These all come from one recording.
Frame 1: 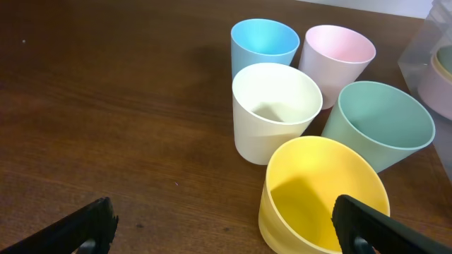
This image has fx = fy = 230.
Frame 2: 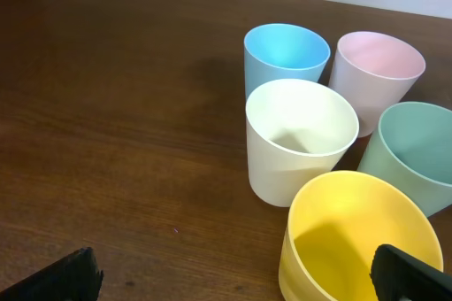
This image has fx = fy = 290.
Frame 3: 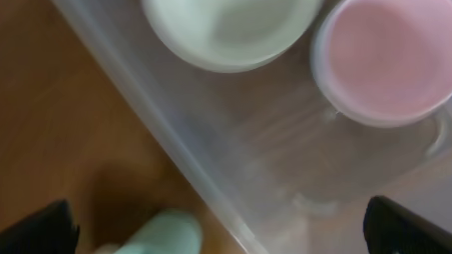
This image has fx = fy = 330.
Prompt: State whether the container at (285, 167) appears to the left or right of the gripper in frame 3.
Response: right

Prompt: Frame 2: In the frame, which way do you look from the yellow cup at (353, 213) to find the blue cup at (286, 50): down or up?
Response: up

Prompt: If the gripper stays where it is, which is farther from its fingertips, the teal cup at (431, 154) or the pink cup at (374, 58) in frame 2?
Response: the pink cup

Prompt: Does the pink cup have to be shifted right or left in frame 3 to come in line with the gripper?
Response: left

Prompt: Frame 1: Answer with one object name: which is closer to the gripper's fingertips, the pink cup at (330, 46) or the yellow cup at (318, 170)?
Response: the yellow cup

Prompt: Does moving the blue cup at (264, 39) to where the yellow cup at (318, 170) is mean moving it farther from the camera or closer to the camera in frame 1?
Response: closer

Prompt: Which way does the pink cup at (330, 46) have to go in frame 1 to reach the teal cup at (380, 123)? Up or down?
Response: down

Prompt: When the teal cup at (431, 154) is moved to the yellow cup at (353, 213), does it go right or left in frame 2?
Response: left

